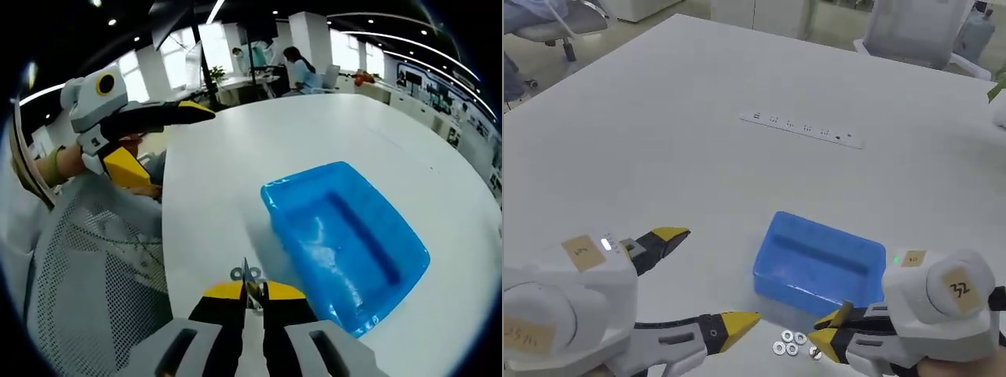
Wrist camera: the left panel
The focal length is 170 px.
Input: How long would a straight line from the washers located at (237, 273) to the blue container located at (345, 244) be in centimetres? Format: JSON
Output: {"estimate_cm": 12.6}
Input: Give me the direct distance from the spot at pixel (339, 185) to the spot at pixel (111, 223). Use centimetres. Format: JSON
Output: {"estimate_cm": 32.2}
Input: Depth to the washers located at (237, 273), please. Use centimetres. Format: JSON
Output: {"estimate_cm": 16.6}
Input: Depth estimate for the spot at pixel (111, 223), please. Use centimetres. Format: JSON
Output: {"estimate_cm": 16.8}
Input: From where this photo was taken, how far away is the spot at pixel (263, 265) in centimetres? Format: JSON
Output: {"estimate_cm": 16.8}
Input: Find the depth of the blue container located at (345, 244). Use centimetres. Format: JSON
Output: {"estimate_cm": 16.4}
